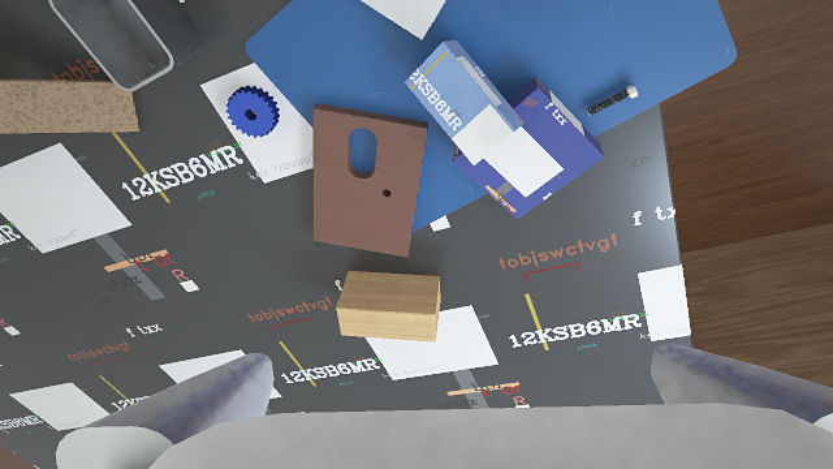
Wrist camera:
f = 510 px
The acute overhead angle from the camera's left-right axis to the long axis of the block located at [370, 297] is 2 deg.
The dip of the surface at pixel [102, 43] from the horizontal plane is 90 deg.
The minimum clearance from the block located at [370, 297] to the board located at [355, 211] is 0.034 m.
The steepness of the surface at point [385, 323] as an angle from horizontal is 0 deg.
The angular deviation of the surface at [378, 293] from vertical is 0 deg.
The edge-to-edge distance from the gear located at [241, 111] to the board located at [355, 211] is 0.034 m.
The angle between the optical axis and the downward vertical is 38 deg.
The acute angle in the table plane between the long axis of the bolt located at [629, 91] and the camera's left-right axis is 34 deg.
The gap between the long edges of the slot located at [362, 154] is 0.025 m.
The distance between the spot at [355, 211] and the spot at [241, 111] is 0.136 m.
